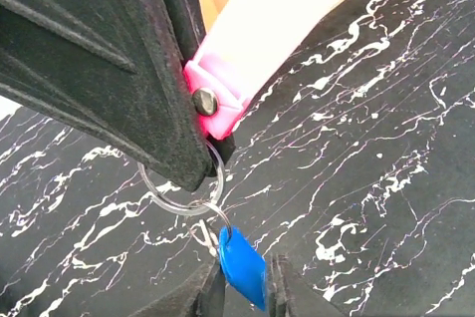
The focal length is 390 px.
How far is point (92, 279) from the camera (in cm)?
39.1
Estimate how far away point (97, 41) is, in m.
0.094
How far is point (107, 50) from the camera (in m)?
0.094
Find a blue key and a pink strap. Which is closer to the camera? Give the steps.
Blue key: pixel (243, 267), depth ~ 13.7 cm
Pink strap: pixel (275, 9), depth ~ 9.3 cm
Compare the depths: 9.3 < 13.7
Closer: pink strap
